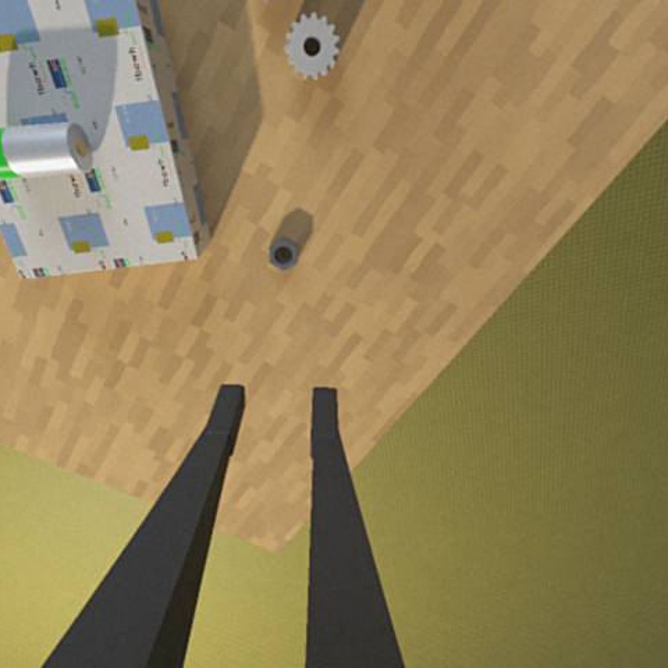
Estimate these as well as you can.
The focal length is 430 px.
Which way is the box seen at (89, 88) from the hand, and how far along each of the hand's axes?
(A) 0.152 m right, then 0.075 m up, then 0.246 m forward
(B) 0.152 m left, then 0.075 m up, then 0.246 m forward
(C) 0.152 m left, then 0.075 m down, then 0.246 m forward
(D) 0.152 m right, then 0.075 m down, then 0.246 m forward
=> (B) 0.152 m left, then 0.075 m up, then 0.246 m forward
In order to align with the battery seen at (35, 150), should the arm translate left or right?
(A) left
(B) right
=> (A) left
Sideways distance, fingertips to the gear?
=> 0.001 m right
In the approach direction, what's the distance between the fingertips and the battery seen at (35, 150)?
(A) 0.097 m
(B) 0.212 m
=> (B) 0.212 m
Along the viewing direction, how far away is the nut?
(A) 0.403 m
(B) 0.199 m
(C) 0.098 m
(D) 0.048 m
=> (A) 0.403 m
